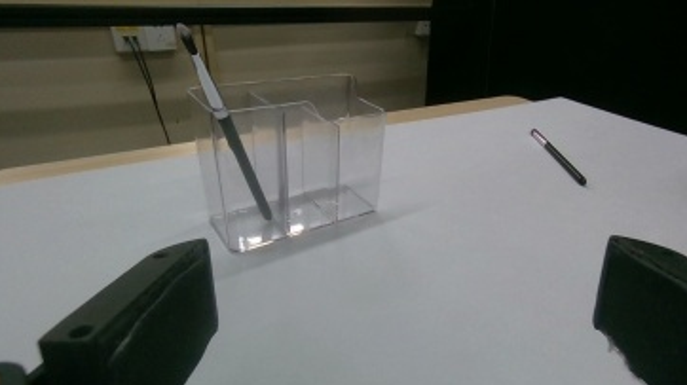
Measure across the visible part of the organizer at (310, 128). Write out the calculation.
True size ≈ 11.5 cm
Edges: (282, 80), (306, 231)
Size in the image = √((306 − 282)² + (231 − 80)²) = 153 px
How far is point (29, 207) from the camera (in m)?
0.327
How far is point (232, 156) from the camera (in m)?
0.253
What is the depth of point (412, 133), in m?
0.518
